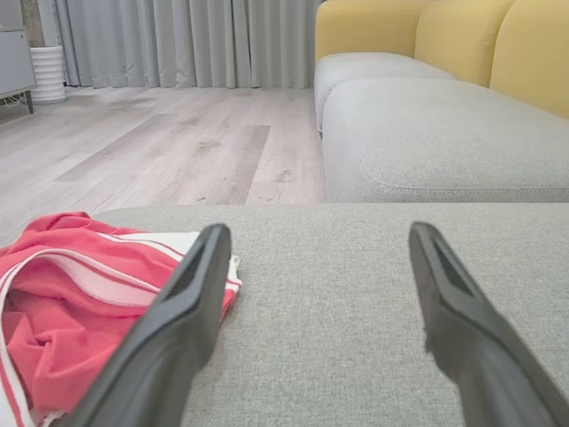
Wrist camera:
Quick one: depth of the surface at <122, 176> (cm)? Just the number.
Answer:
172
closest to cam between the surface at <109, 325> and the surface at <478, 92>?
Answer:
surface at <109, 325>
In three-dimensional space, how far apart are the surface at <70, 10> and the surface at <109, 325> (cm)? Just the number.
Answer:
395
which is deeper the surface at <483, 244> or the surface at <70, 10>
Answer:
surface at <70, 10>
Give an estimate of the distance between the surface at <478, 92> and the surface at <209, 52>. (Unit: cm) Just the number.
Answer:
277
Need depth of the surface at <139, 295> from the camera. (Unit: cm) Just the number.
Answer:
28
